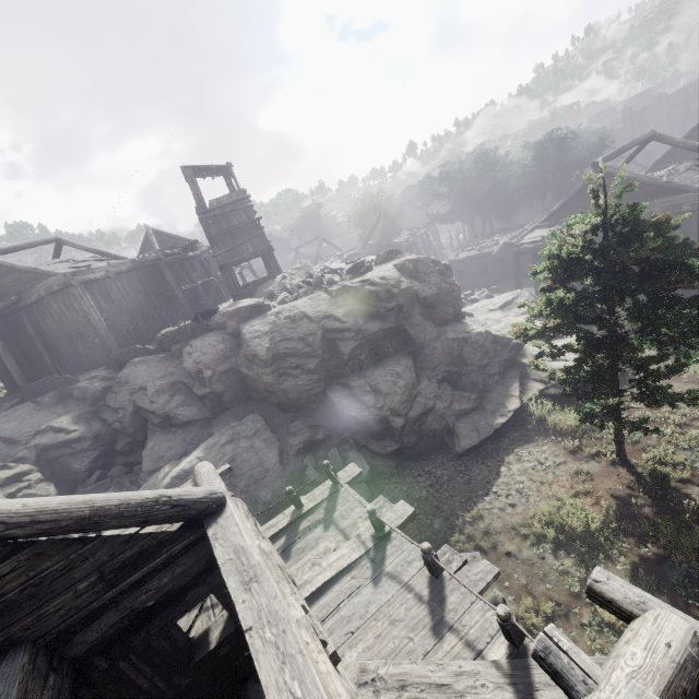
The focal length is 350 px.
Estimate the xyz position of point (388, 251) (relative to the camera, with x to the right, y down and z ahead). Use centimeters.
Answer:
(197, -497, 1777)

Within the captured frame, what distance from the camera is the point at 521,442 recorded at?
1246 centimetres

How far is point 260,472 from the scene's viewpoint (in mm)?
12930

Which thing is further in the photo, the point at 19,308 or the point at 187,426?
the point at 19,308

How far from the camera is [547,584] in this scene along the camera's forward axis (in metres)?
8.02

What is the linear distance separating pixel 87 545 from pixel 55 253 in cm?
2929

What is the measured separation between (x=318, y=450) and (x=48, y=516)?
10462 millimetres

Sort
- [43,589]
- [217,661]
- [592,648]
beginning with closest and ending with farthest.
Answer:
1. [43,589]
2. [217,661]
3. [592,648]

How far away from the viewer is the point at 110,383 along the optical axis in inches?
746

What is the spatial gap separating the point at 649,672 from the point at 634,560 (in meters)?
7.72

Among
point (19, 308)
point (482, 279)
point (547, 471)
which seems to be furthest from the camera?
point (482, 279)

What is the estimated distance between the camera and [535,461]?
37.7ft

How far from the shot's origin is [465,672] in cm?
478

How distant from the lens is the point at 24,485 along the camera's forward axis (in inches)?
585

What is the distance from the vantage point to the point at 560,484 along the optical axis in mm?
10414

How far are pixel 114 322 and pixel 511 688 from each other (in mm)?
25387

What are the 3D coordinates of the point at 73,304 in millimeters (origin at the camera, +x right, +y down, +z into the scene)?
(-16533, -2717, 20953)

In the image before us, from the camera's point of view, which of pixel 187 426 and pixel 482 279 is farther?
pixel 482 279

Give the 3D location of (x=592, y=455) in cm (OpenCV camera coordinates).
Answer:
(764, 335, 1098)

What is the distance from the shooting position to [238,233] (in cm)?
2281

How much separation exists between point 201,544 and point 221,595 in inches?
40.1

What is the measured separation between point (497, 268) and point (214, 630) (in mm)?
31253

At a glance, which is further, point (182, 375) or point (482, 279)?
point (482, 279)
